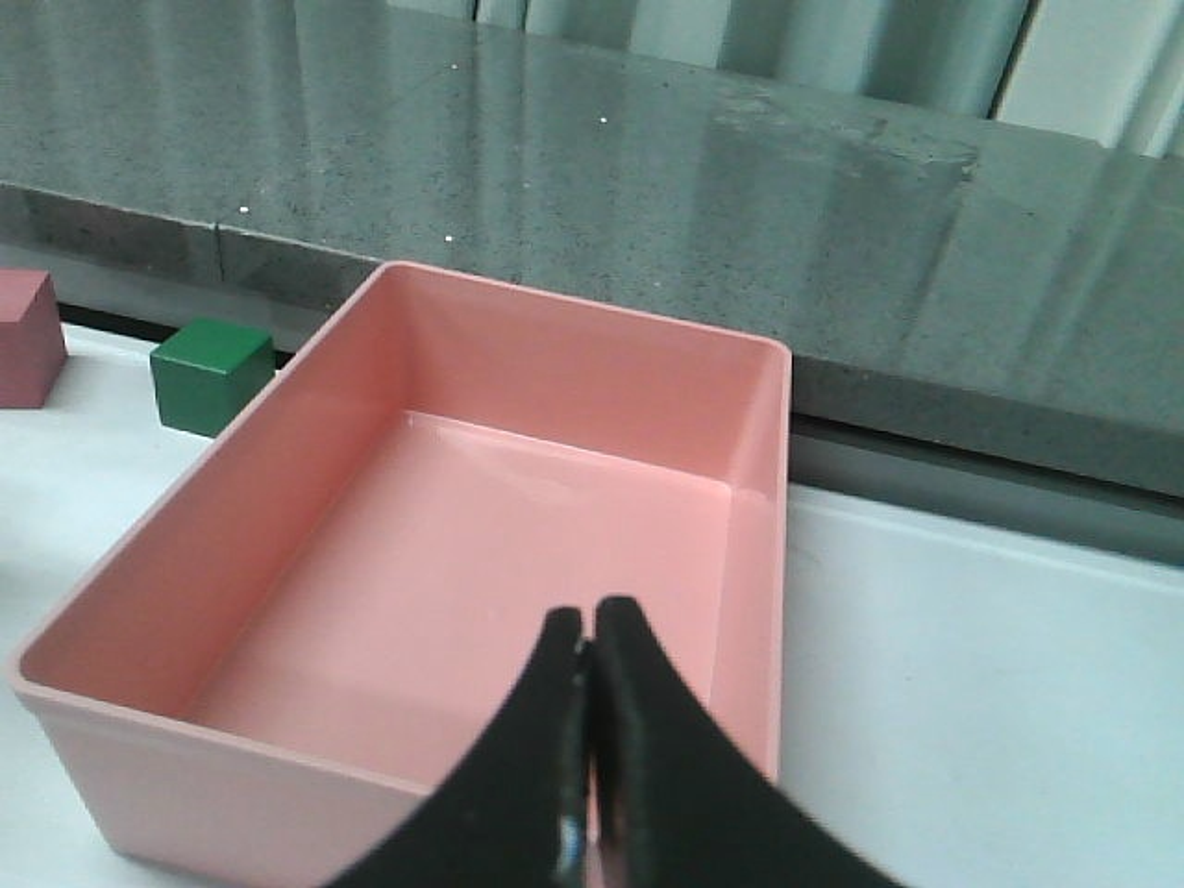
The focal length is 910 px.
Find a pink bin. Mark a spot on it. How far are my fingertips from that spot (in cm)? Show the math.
Where the fingertips would meet: at (609, 672), depth: about 11.7 cm
Pink bin: at (576, 306), depth: about 51.7 cm
Ahead = object depth - fingertip depth = 51.7 - 11.7 = 40.0 cm
Right of the fingertips: about -0.8 cm
Down from the fingertips: about -9.8 cm
Straight-line distance = sqrt(ahead^2 + right^2 + down^2) = sqrt(40.0^2 + (-0.8)^2 + (-9.8)^2) = 41.2 cm
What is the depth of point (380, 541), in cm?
48.1
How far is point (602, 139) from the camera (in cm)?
79.5
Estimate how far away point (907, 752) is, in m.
0.427
